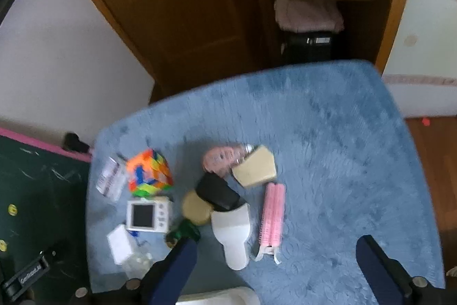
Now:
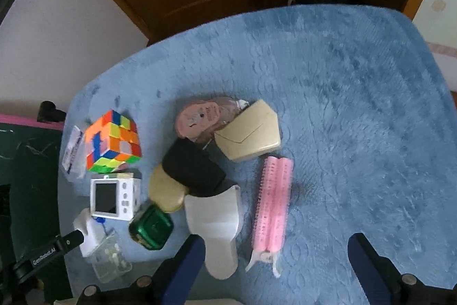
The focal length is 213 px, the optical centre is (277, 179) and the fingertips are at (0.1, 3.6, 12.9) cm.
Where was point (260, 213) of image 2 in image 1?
[264, 221]
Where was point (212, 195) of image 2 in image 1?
[231, 210]
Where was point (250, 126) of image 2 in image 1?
[256, 164]
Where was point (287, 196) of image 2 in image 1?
[282, 209]
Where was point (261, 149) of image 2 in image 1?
[263, 179]
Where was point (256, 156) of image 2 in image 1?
[260, 184]
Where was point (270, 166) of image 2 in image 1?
[270, 189]
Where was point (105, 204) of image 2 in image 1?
[142, 221]
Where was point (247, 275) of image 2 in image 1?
[255, 265]
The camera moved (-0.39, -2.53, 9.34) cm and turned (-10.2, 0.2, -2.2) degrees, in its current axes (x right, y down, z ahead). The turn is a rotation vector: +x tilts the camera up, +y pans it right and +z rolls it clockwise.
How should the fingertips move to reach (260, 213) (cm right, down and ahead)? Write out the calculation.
In image 1: (264, 221)
Lens distortion: small
Without the rotation = (264, 221) rotated by (10.2, -0.2, 2.2) degrees = (263, 182)
Shift in y = 182 − 213 = -31 px
Pixels from centre = 182 − 179 = 3 px
Depth = (focal length × move down − pixels from centre × move ahead) / shift = (213 × (-2.53) − 3 × 9.34) / (-31) = (-538.89 − 28.02) / (-31) = -566.91 / (-31) = 18.3 cm
Right of the camera = (x − centre x) × depth / focal length = (260 − 277) × 18.3 / 213 = -1.5 cm
Down from the camera = (y − centre y) × depth / focal length = (213 − 179) × 18.3 / 213 = 2.9 cm
From the fingertips = (right, down, depth) − fingertips = (-1.5, 2.9, 18.3) − (0.1, 3.6, 12.9) = (-1.6, -0.7, 5.4) cm
Between the fingers? no
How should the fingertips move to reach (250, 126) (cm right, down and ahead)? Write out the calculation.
In image 1: (256, 164)
Lens distortion: small
Without the rotation = (256, 164) rotated by (10.2, -0.2, 2.2) degrees = (256, 124)
Shift in x = 256 − 250 = 6 px, too small to triangulate
Depth by eye ≈ 18.5 cm
Right of the camera = (x − centre x) × depth / focal length = (250 − 277) × 18.5 / 213 = -2.3 cm
Down from the camera = (y − centre y) × depth / focal length = (126 − 179) × 18.5 / 213 = -4.6 cm
From the fingertips = (right, down, depth) − fingertips = (-2.3, -4.6, 18.5) − (0.1, 3.6, 12.9) = (-2.4, -8.2, 5.6) cm
Between the fingers? no
